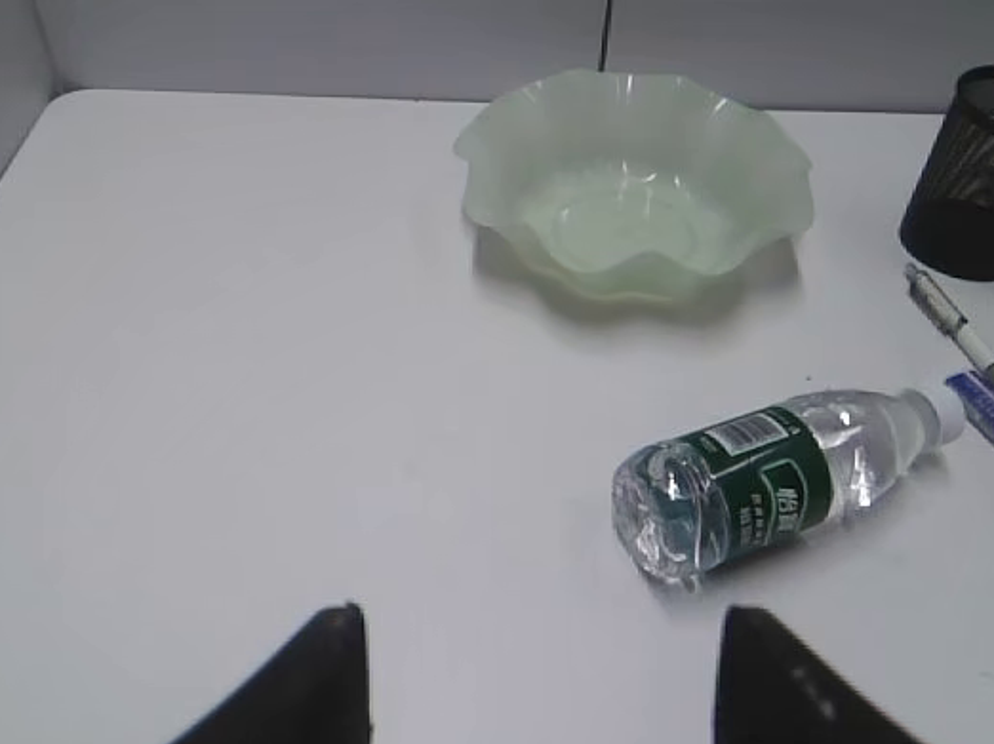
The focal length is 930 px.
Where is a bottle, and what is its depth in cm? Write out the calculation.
Position in the image: (720, 493)
Endpoints: (765, 409), (812, 526)
Apparent size = sqrt((812 - 765)**2 + (526 - 409)**2) = 126 px
Physical size ~ 5.5 cm
Depth = focal length * physical size / apparent size = 930 * 5.5 / 126 = 40.6 cm
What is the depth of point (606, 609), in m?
0.407
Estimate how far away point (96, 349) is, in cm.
50.3
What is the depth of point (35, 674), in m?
0.374
